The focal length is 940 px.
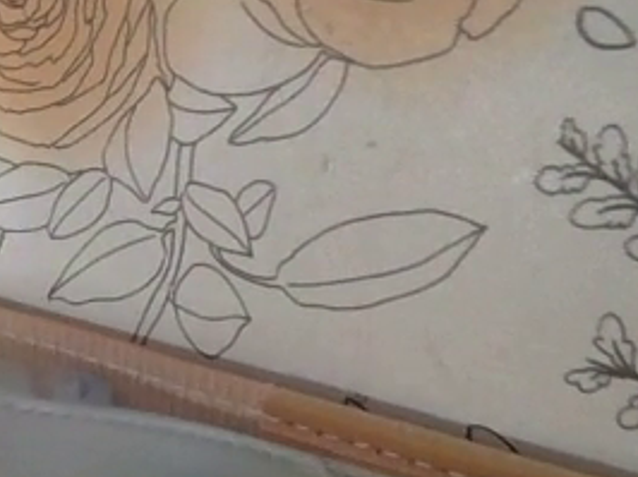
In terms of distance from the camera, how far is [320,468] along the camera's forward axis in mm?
92

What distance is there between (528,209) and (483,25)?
16mm

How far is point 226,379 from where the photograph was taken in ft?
0.314

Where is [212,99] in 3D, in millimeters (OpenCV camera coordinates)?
(-11, -14, 93)

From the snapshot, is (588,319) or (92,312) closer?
(588,319)

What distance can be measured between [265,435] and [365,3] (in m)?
0.043

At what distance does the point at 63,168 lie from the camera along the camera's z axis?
0.102 metres

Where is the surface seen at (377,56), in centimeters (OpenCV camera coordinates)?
(0.5, -1.6, 8.5)

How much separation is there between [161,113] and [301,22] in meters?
0.018

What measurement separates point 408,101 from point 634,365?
29mm

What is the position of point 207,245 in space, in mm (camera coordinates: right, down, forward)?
(-12, 1, 96)

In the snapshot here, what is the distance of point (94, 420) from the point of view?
4.01 inches

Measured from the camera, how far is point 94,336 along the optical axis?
10.3 centimetres

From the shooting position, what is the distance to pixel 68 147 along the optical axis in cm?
10.2

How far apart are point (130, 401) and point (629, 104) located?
5.8 centimetres

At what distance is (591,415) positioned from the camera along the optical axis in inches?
3.23

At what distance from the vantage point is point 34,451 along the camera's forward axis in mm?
106

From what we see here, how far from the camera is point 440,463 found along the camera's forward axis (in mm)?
87

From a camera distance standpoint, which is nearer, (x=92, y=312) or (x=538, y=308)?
(x=538, y=308)

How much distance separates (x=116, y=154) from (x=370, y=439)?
40mm
